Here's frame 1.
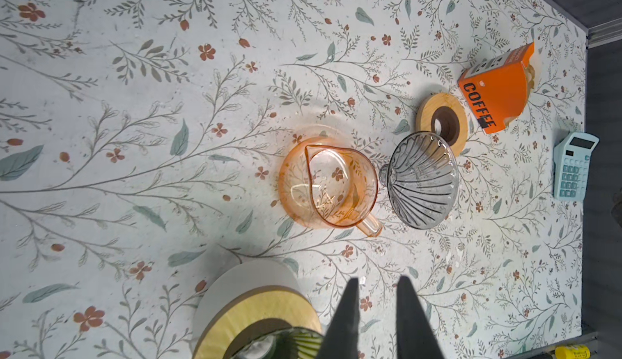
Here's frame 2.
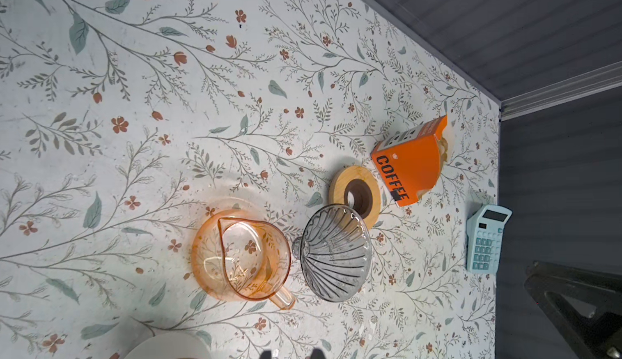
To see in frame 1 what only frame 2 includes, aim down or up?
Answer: up
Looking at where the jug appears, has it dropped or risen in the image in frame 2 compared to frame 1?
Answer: dropped
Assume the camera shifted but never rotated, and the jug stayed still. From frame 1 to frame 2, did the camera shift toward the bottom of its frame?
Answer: no
